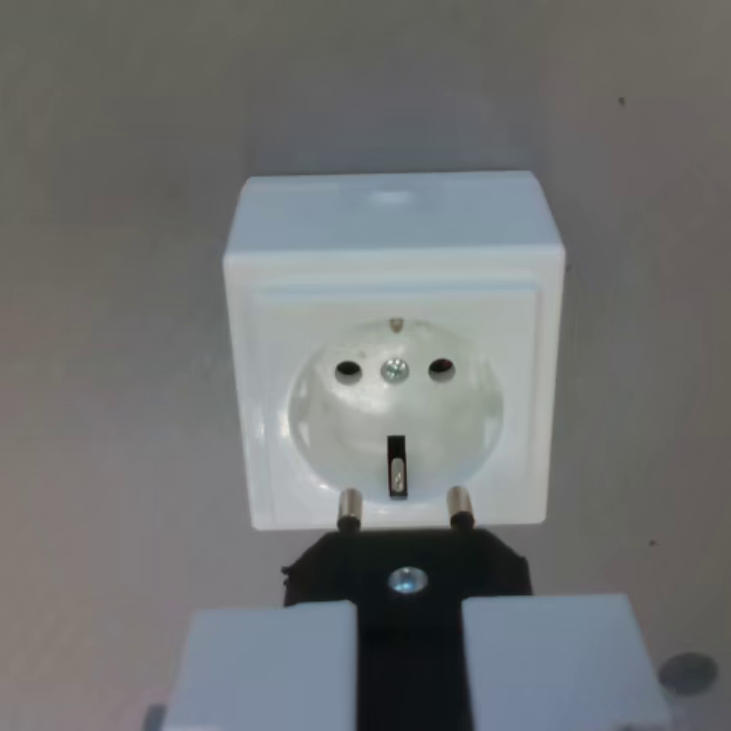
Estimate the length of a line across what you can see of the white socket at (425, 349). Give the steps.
Physical size ≈ 5.8 cm
Edges: (234, 354), (556, 346)
Apparent size = √((556 - 234)² + (354 - 346)²) = 322 px
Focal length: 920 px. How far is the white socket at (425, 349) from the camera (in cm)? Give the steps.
Distance = focal length · physical size / apparent size = 920 · 5.8 / 322 = 16.6 cm
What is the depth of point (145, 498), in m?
0.241
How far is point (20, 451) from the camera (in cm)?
23.3
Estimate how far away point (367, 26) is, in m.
0.189
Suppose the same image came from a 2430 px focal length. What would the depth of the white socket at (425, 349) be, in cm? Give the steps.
Distance = focal length · physical size / apparent size = 2430 · 5.8 / 322 = 43.8 cm
